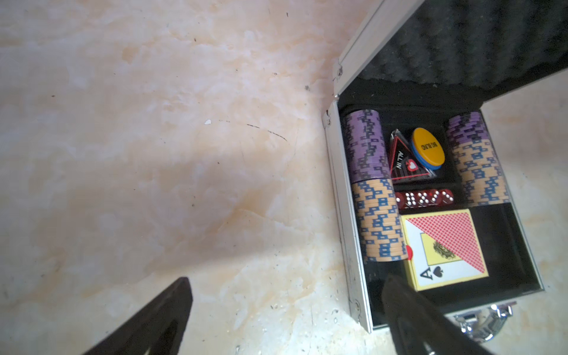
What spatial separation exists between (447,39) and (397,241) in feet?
0.53

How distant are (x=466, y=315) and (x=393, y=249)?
110mm

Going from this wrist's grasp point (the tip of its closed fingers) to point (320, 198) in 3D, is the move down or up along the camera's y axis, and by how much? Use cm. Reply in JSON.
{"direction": "up", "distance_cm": 2.7}

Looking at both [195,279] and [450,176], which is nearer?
[195,279]

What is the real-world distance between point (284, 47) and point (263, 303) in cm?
28.0

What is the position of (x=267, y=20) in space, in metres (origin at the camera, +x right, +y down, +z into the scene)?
(-0.023, -0.196, 0.269)

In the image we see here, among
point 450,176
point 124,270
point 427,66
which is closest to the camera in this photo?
point 124,270

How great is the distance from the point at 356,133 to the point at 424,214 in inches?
4.17

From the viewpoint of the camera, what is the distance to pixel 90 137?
191 millimetres

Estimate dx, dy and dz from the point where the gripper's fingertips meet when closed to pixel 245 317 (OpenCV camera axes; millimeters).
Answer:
(-34, 68, 81)

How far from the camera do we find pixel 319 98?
0.822 ft

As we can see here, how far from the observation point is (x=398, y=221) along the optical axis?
0.608ft

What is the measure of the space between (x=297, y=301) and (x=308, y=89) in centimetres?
22.3

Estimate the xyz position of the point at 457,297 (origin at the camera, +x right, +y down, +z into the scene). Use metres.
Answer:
(0.165, 0.108, 0.189)

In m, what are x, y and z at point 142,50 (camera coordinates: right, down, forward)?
(-0.160, -0.132, 0.224)

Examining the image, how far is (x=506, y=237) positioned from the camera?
0.22 metres

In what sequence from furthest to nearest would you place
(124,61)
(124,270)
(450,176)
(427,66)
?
(450,176) > (124,61) > (427,66) > (124,270)

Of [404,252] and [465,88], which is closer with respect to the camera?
[404,252]

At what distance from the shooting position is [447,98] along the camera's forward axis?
0.757ft

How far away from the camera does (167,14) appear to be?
0.795 feet

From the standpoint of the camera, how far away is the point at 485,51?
173 mm

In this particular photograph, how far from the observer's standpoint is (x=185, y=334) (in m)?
0.17

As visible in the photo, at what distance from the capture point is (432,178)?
0.23 metres

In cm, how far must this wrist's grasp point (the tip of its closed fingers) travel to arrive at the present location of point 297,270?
10.6

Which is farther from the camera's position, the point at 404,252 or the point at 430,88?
the point at 430,88

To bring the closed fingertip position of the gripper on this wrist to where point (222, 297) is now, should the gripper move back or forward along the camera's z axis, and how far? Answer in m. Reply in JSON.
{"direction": "forward", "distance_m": 0.082}

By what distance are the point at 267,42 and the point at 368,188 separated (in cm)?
21.3
